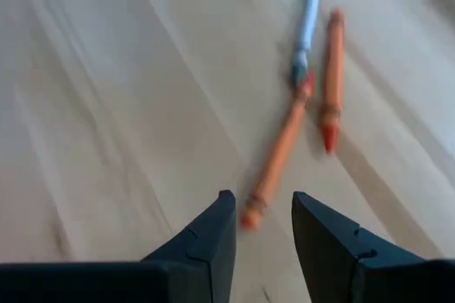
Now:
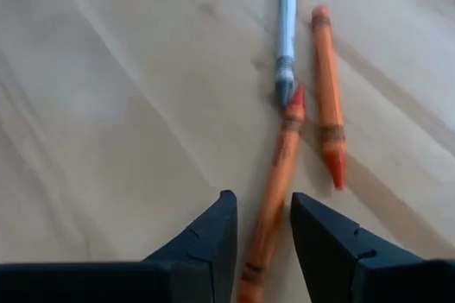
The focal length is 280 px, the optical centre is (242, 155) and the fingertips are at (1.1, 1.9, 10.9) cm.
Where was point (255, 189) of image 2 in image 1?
[263, 146]
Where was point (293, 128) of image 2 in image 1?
[300, 103]
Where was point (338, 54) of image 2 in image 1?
[346, 51]
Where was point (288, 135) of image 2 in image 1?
[296, 108]
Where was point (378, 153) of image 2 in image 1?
[364, 133]
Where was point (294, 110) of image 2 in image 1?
[304, 88]
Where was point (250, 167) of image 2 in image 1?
[262, 128]
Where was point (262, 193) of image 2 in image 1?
[268, 149]
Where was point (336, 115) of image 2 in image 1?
[336, 96]
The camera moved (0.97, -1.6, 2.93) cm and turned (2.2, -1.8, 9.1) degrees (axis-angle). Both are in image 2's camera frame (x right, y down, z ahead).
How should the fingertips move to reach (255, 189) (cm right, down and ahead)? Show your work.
Same point in image 1: (263, 146)
Lens distortion: small
Corrected for the turn = (263, 146) rotated by (-2.2, 1.8, -9.1) degrees = (271, 153)
Disparity in y = 153 - 189 = -36 px
Pixels from centre = 153 - 155 = -2 px
Depth = (focal length * move down - pixels from centre * move ahead) / disparity = (280 * (-1.6) - (-2) * 2.93) / (-36) = (-448 - (-5.86)) / (-36) = -442.14 / (-36) = 12.3 cm
Right of the camera = (x - centre x) * depth / focal length = (255 - 242) * 12.3 / 280 = 0.6 cm
Down from the camera = (y - centre y) * depth / focal length = (189 - 155) * 12.3 / 280 = 1.5 cm
Offset = (right, down, depth) - fingertips = (0.6, 1.5, 12.3) - (1.1, 1.9, 10.9) = (-0.5, -0.4, 1.4) cm
Would closing now pinch that exact spot? maybe
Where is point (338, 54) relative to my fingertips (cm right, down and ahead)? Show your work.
Same point in image 1: (346, 51)
Lens distortion: small
Corrected for the turn = (346, 51) rotated by (-2.2, 1.8, -9.1) degrees = (338, 46)
Disparity in y = 46 - 54 = -8 px, too small to triangulate
Depth by eye ~ 13.8 cm
Right of the camera = (x - centre x) * depth / focal length = (338 - 242) * 13.8 / 280 = 4.7 cm
Down from the camera = (y - centre y) * depth / focal length = (54 - 155) * 13.8 / 280 = -5.0 cm
Offset = (right, down, depth) - fingertips = (4.7, -5.0, 13.8) - (1.1, 1.9, 10.9) = (3.6, -6.9, 2.9) cm
Would closing now pinch that exact spot? no
